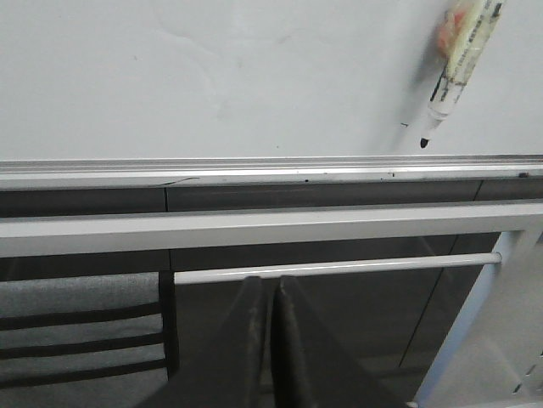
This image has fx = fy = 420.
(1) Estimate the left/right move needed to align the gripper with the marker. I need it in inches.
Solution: 4.3 inches to the right
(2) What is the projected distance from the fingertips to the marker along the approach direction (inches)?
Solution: 5.6 inches
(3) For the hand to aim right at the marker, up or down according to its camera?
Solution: Up
